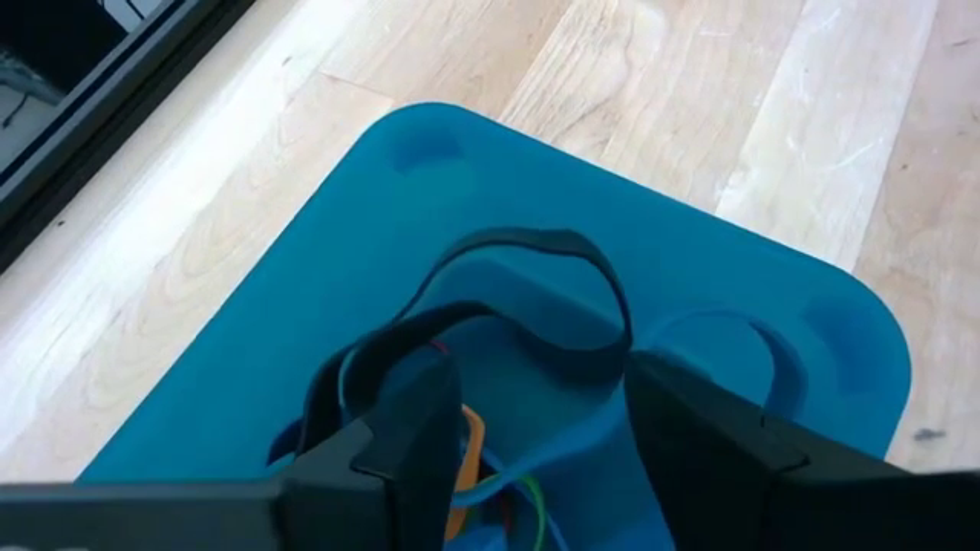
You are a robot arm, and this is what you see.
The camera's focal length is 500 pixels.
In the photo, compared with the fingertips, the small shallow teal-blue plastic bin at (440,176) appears higher.
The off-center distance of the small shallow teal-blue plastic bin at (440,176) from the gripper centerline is 0.031 meters left.
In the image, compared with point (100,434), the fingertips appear higher.
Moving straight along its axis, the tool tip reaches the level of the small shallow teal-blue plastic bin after 0.098 meters.
